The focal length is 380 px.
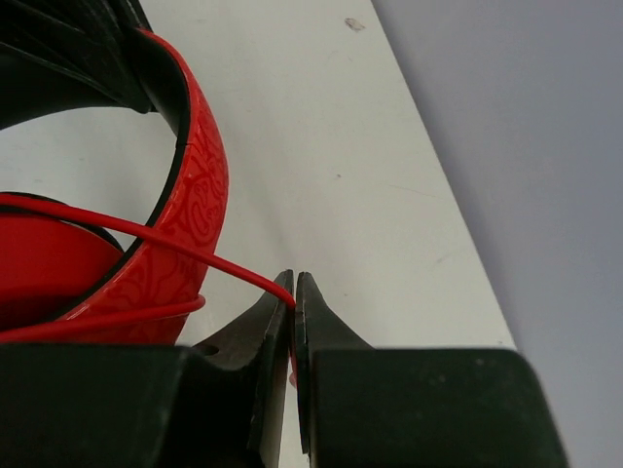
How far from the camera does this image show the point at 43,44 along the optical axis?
0.160 m

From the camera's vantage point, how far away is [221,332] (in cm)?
8.8

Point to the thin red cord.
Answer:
(196,256)

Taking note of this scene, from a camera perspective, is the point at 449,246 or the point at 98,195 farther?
the point at 449,246

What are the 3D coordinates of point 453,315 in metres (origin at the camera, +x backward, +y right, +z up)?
(-0.479, 0.178, -0.095)

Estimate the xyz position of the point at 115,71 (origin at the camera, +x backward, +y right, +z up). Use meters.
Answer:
(-0.163, -0.085, 0.072)

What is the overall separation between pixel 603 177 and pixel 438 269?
0.199 m

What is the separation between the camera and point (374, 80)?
21.96 inches

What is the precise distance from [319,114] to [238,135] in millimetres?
118

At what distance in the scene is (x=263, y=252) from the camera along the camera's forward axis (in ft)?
1.412

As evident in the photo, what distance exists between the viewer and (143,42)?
153mm

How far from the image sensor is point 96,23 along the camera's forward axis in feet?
0.483

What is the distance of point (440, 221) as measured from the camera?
1.695 feet

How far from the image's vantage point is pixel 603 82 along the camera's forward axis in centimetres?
36.2

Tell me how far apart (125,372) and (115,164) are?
43.6cm

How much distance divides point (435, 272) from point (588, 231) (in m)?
0.170

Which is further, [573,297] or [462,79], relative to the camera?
[462,79]

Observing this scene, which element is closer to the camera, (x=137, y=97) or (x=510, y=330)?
(x=137, y=97)
